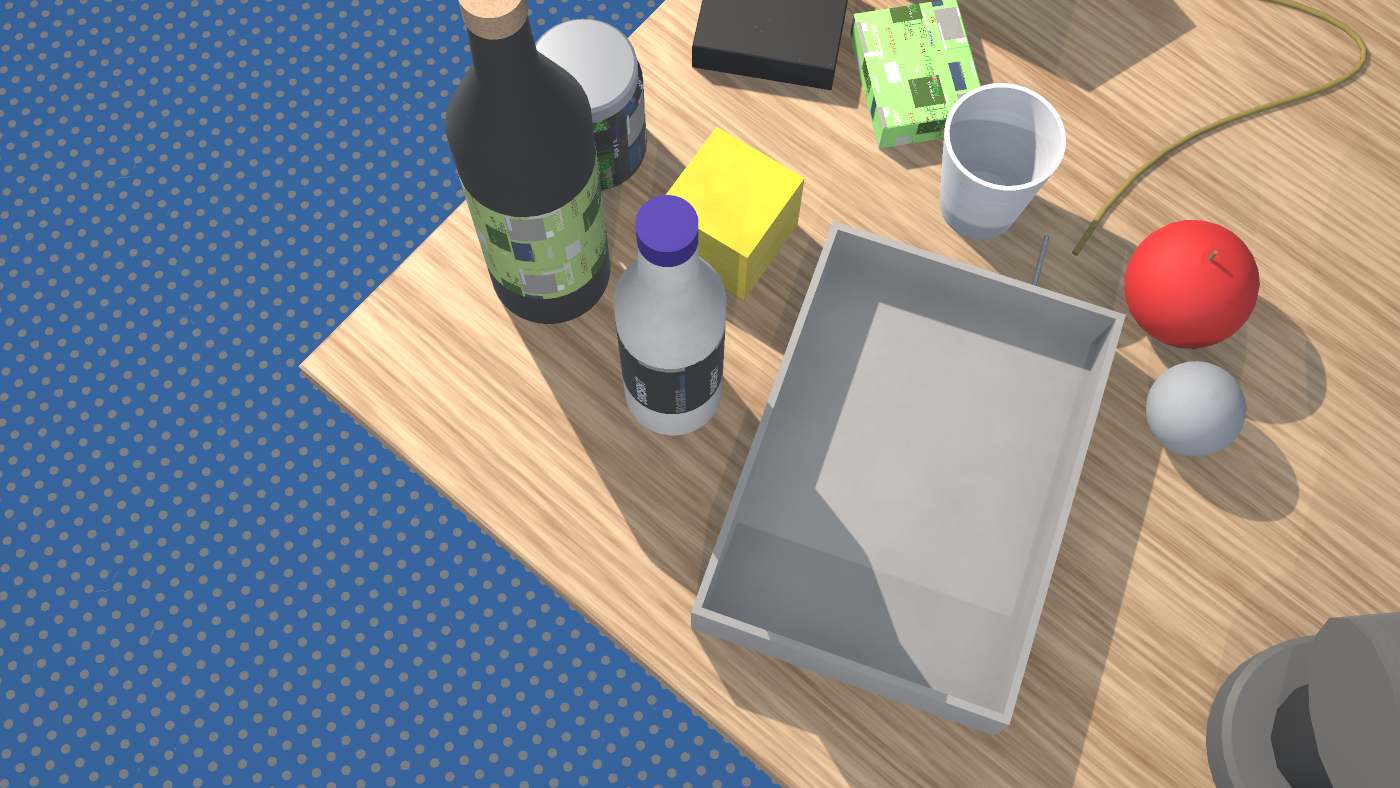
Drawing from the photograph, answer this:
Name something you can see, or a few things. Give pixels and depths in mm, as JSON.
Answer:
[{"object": "cube", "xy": [739, 208], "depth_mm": 901}]

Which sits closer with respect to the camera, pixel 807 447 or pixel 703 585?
pixel 703 585

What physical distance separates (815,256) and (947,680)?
27.8 centimetres

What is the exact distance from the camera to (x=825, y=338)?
3.078 ft

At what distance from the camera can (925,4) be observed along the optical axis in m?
0.992

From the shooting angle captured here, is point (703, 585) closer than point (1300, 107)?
Yes

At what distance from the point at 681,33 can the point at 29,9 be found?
52.49 inches

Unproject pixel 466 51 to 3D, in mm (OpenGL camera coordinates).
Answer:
(-305, 447, -1970)

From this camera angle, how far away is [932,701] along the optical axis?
32.69 inches

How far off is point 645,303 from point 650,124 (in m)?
0.262

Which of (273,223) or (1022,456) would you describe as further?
(273,223)

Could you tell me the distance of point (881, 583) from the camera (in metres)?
0.886

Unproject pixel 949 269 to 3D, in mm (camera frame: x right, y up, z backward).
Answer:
(151, 75, -913)

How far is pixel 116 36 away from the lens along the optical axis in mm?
1975

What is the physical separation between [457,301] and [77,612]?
99.9 cm

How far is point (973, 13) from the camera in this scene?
3.352 ft

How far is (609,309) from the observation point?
0.948 m

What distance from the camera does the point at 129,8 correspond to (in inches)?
78.34
